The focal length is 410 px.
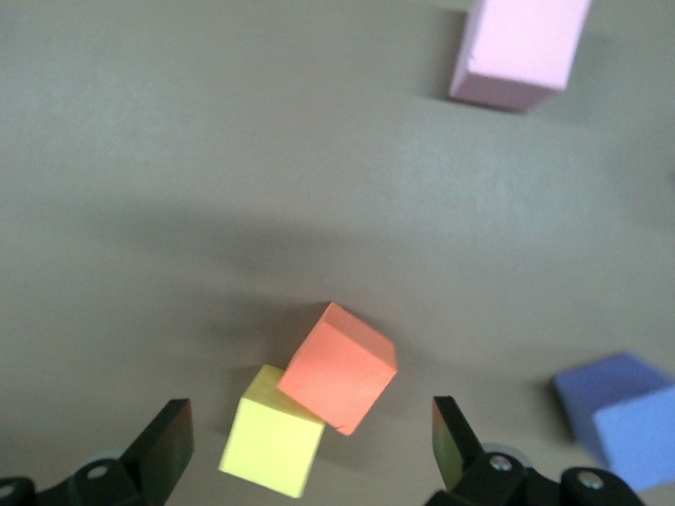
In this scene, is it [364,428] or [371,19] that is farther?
[364,428]

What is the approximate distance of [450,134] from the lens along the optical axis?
1.013 ft

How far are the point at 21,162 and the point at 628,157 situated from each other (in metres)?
0.48

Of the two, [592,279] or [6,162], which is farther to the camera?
[6,162]

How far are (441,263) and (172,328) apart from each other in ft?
0.76

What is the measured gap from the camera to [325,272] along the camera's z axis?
330 millimetres

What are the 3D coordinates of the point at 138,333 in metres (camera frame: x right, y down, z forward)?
(-0.174, 0.068, 0.350)

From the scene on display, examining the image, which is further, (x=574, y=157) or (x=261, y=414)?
(x=574, y=157)

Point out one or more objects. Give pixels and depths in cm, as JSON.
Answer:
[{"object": "orange block", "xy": [339, 367], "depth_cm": 27.6}]

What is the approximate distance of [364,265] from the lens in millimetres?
326

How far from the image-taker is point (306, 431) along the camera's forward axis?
11.02 inches

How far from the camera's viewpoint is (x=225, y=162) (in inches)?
12.82

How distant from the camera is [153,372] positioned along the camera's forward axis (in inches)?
13.89

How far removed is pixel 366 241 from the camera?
324mm

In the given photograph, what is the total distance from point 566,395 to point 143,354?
34.4 centimetres

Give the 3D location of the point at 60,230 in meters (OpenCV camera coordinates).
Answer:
(-0.238, -0.021, 0.345)

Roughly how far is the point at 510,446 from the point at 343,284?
0.632ft

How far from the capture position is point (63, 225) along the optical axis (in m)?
0.34
